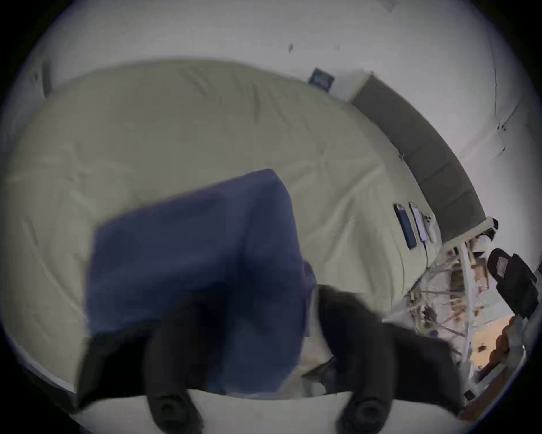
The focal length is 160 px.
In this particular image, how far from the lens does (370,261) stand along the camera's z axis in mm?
262

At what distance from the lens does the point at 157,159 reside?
7.23 inches

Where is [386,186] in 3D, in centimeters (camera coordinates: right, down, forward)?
(37.4, -9.8, 43.9)

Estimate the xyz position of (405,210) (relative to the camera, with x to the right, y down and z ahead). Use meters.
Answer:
(0.471, -0.023, 0.446)

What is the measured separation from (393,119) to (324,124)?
2.137ft

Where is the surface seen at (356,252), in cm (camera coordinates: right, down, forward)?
(15.0, 6.2, 25.7)

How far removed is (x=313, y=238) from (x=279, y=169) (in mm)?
126

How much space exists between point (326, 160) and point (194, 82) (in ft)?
1.346

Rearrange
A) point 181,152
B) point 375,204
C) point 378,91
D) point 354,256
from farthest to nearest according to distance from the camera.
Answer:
point 378,91, point 375,204, point 354,256, point 181,152

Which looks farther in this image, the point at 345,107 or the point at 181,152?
the point at 345,107

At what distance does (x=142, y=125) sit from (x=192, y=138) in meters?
0.105

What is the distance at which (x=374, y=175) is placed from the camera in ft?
1.399

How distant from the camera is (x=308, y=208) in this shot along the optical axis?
25.3 cm

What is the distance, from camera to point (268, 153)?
0.272 meters

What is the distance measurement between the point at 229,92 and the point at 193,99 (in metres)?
0.110

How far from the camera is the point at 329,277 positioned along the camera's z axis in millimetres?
213

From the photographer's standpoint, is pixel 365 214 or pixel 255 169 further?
pixel 365 214

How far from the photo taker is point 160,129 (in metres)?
0.206

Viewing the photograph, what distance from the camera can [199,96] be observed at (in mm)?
287

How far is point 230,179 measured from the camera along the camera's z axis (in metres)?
0.217

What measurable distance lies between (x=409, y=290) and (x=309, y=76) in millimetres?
1222

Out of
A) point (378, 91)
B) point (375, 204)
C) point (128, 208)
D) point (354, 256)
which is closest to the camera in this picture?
point (128, 208)

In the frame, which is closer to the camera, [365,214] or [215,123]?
[215,123]
